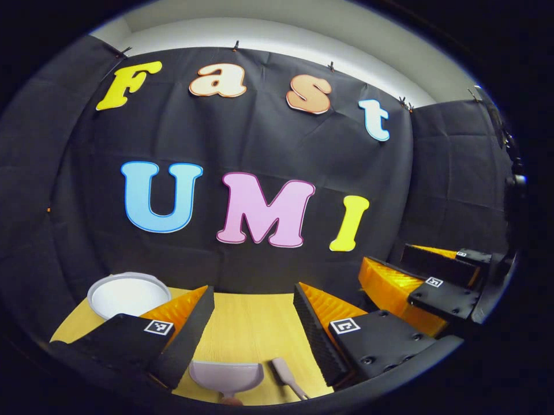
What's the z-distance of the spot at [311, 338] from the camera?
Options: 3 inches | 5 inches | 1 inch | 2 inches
3 inches
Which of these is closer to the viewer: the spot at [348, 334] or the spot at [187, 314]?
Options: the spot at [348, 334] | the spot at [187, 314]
the spot at [348, 334]
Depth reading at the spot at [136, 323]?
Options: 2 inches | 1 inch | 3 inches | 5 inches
2 inches
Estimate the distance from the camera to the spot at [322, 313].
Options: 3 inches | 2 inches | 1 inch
3 inches
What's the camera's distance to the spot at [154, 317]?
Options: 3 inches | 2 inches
3 inches
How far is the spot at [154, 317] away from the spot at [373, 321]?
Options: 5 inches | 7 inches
5 inches
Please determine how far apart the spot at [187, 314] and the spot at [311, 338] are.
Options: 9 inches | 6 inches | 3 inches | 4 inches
3 inches
